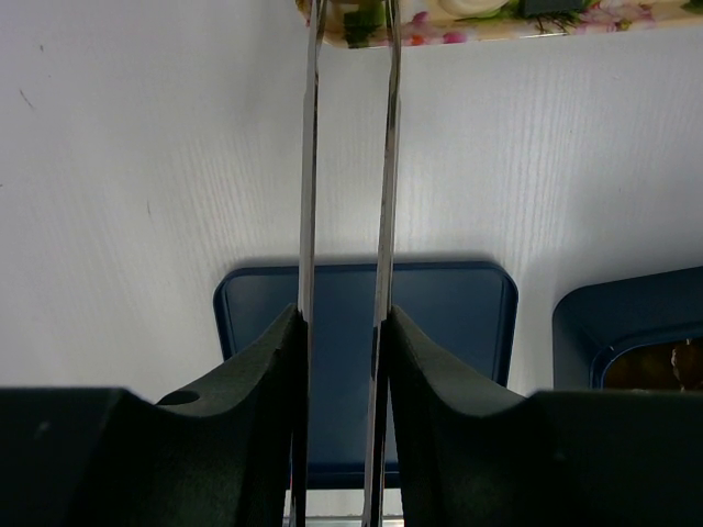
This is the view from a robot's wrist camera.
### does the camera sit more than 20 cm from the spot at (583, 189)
Yes.

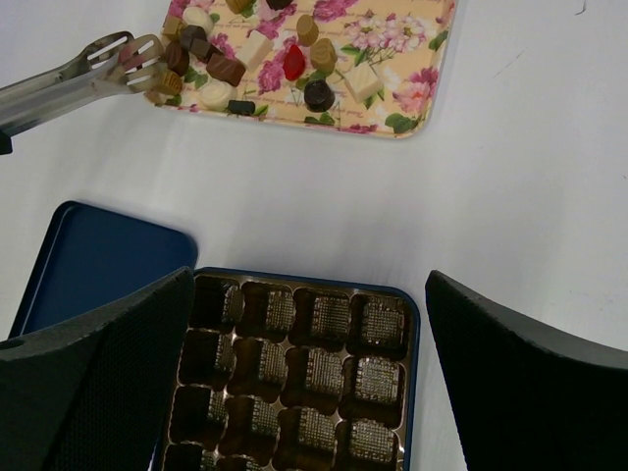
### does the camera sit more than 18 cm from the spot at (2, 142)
Yes.

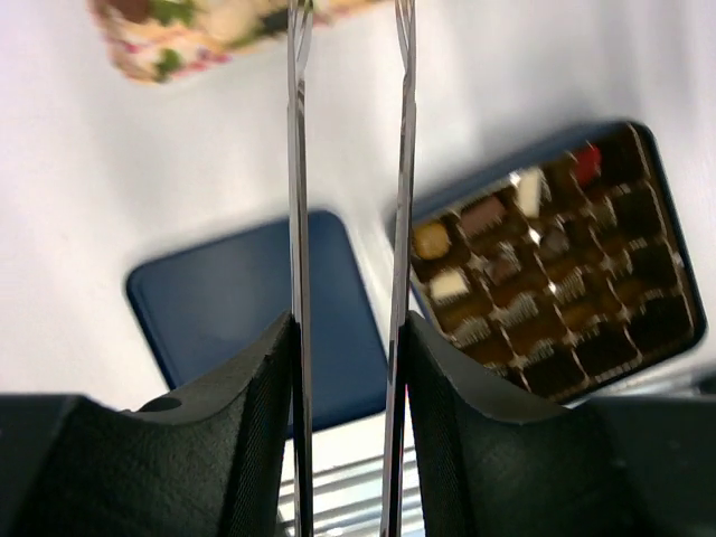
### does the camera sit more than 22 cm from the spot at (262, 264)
Yes.

